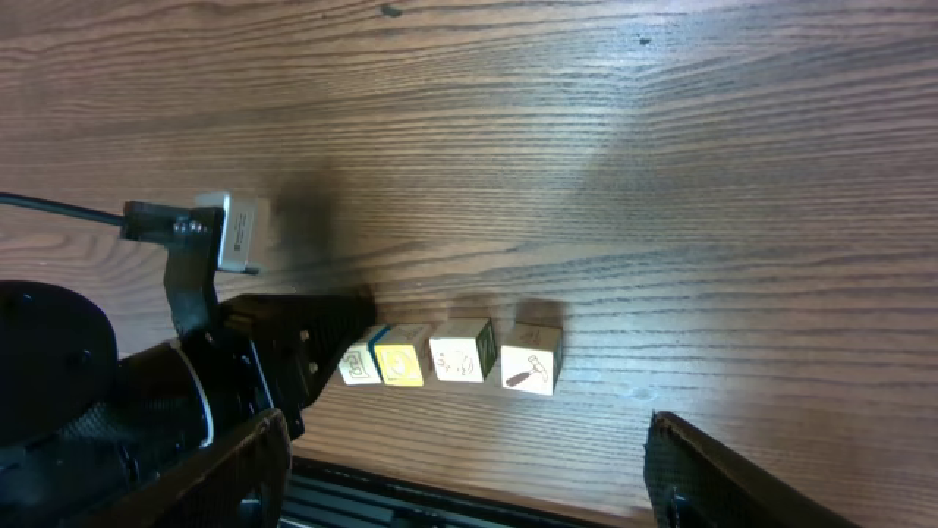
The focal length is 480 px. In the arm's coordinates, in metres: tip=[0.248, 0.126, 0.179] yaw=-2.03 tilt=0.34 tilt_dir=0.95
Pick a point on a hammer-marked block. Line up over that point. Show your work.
Hammer-marked block: at (532, 354)
Going straight down, the gripper lands at: (580, 208)
Offset right in the image ~ -0.015 m
Offset up in the image ~ -0.078 m
Image right, in the arm's axes = (cos(yaw), sin(yaw)) = (cos(-2.03), sin(-2.03)) = (-0.443, -0.896)
Image up, in the arm's axes = (-sin(yaw), cos(yaw)) = (0.896, -0.443)
Move = offset right * image right + offset up * image up = -0.015 * (-0.443, -0.896) + (-0.078) * (0.896, -0.443) = (-0.063, 0.048) m
Goal = tip + move = (0.248, 0.126) + (-0.063, 0.048) = (0.185, 0.174) m
Distance to move = sqrt((-0.063)**2 + 0.048**2) = 0.079 m
Already lined up (within 0.02 m)? 0.079 >= 0.02, so no
